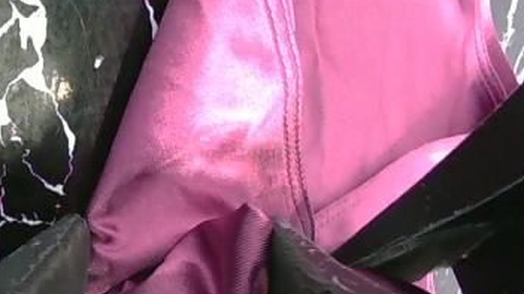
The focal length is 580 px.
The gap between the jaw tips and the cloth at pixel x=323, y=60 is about 100 mm.
